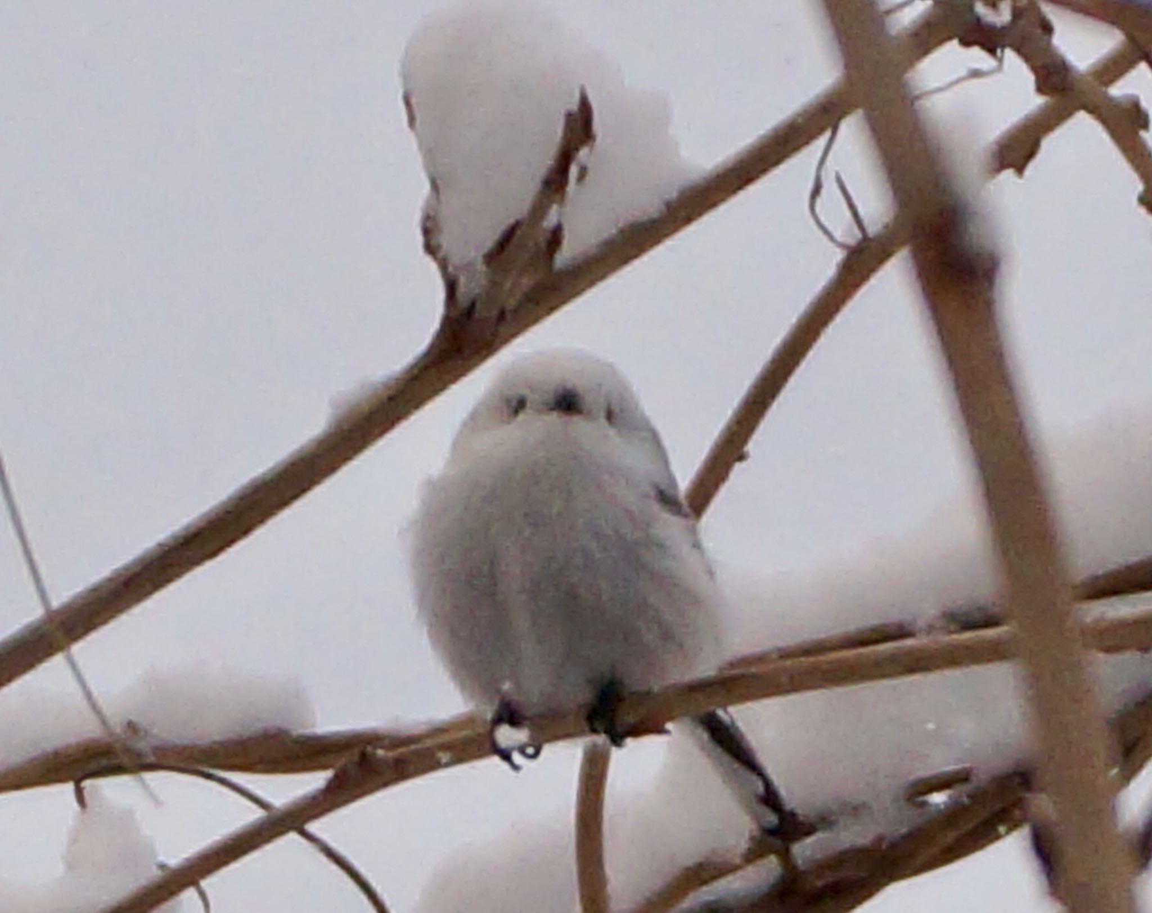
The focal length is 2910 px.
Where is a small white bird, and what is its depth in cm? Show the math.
Pixel: (569, 560)
Edge pixels: (493, 384), (766, 827)
Size in the image = sqrt((766 - 493)^2 + (827 - 384)^2) = 520 px
Physical size ≈ 8.5 cm
Depth = focal length * physical size / size in the image = 2910 * 8.5 / 520 = 47.6 cm
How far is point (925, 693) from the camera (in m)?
0.46
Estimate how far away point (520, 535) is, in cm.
47.1
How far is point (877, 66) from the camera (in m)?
0.23
